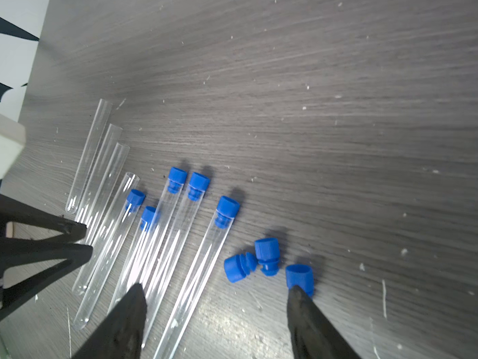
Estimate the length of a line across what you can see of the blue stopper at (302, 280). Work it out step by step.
True size: about 1.6 cm
Opposite edges: (286, 280), (313, 280)
Size in the image = 313 - 286 = 27 px
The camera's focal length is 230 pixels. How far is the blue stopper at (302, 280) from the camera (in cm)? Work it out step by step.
Depth = focal length * true size / size in the image = 230 * 1.6 / 27 = 13.6 cm
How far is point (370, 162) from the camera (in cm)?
13.5
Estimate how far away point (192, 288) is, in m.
0.192
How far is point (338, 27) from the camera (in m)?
0.160
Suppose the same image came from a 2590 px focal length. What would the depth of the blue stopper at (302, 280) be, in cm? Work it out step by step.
Depth = focal length * true size / size in the image = 2590 * 1.6 / 27 = 153.5 cm
